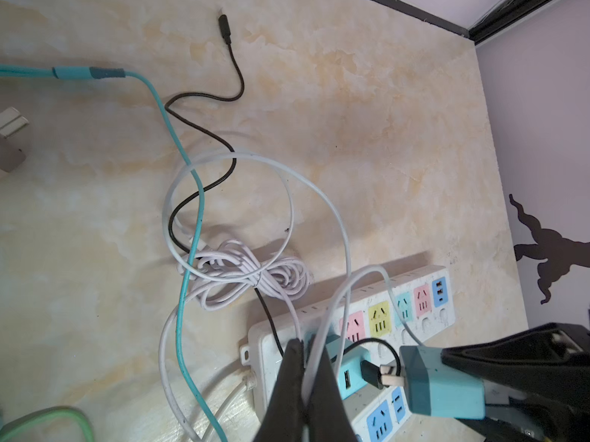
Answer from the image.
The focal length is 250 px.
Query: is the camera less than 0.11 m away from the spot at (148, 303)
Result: No
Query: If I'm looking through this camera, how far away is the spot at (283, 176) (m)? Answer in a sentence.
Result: The spot at (283, 176) appears at a camera distance of 0.272 m.
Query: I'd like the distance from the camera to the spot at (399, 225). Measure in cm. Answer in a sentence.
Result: The spot at (399, 225) has a depth from the camera of 36.6 cm.
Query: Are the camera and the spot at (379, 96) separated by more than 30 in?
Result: No
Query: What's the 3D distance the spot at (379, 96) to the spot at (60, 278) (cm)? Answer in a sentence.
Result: Going straight from the spot at (379, 96) to the spot at (60, 278) covers 40.0 cm.
